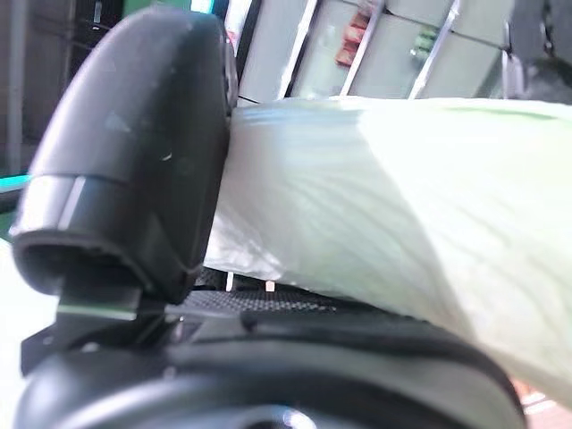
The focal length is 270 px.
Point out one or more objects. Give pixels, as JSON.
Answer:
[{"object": "pale stem", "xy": [375, 196]}]

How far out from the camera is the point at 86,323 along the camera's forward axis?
0.051 meters

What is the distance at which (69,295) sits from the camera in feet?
0.173

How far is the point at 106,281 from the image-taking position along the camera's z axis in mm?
53
